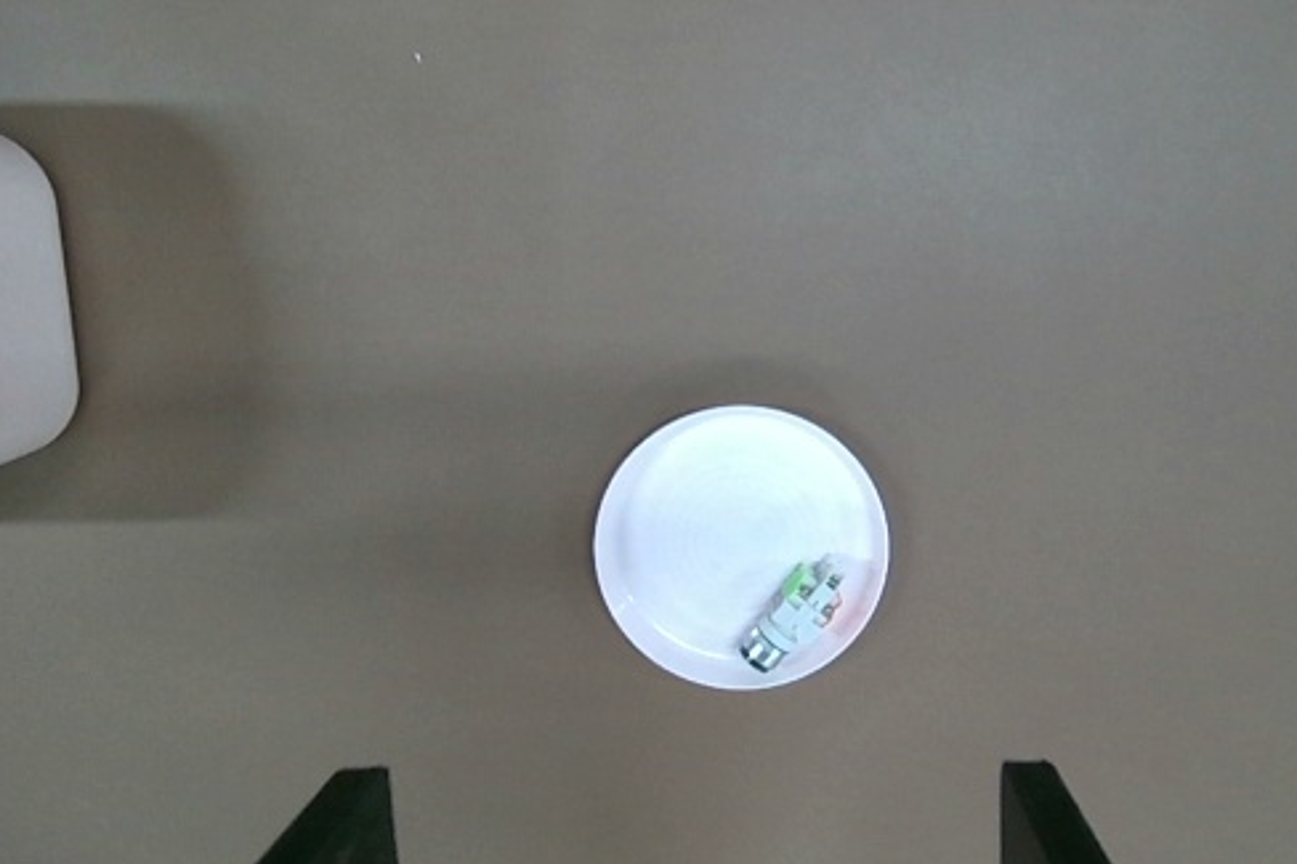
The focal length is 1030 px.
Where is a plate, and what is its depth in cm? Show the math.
Pixel: (740, 495)
Opposite edges: (594, 547), (886, 547)
Size in the image = 886 − 594 = 292 px
Real size ≈ 18.4 cm
Depth = focal length × real size / size in the image = 1030 × 18.4 / 292 = 64.9 cm
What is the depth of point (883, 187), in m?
0.625
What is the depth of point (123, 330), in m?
0.637
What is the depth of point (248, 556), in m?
0.662
